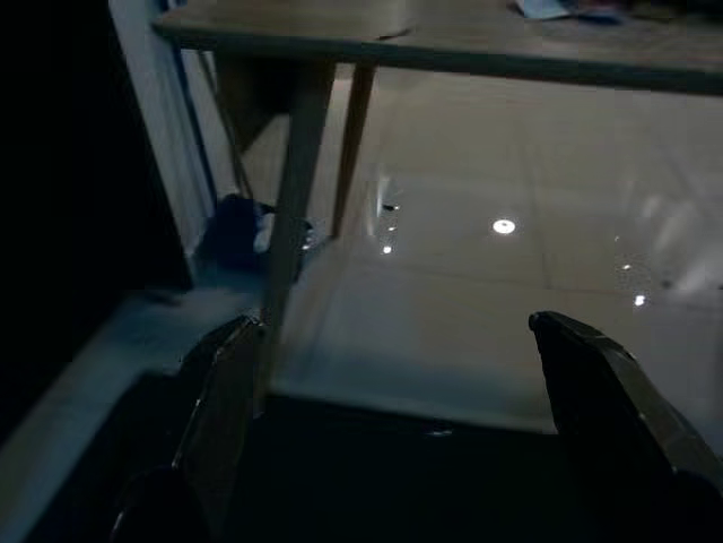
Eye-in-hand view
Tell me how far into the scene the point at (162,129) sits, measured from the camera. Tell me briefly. It's roughly 39.1 in from the lens.
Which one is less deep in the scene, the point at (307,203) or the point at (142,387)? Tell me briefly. It's the point at (307,203).
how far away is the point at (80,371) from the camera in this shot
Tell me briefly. Somewhere near 39.6 in.
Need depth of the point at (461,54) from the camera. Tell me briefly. Looks like 16.0 in.
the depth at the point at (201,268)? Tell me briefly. Looks like 49.1 in.
